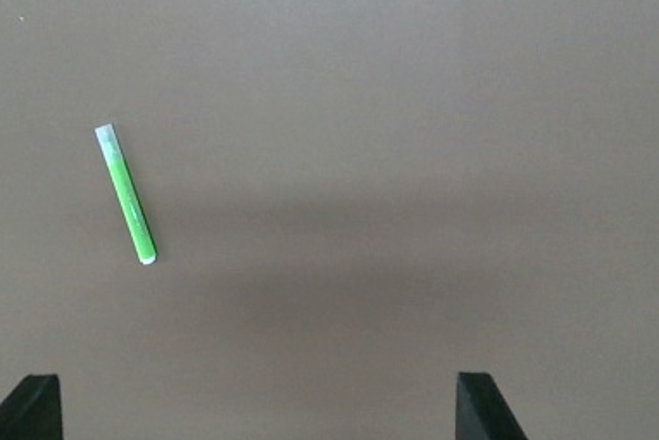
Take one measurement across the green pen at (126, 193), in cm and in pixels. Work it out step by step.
Real size ≈ 13.1 cm
Edge pixels: (103, 126), (150, 263)
Size in pixels = √((150 - 103)² + (263 - 126)²) = 145 px
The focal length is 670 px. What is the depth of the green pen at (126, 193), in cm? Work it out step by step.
Depth = focal length × real size / size in pixels = 670 × 13.1 / 145 = 60.5 cm
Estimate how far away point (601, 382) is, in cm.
61.2
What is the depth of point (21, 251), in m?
0.62
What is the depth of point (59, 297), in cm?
62.5
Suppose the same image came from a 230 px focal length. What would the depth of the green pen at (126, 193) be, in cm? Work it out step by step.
Depth = focal length × real size / size in pixels = 230 × 13.1 / 145 = 20.8 cm
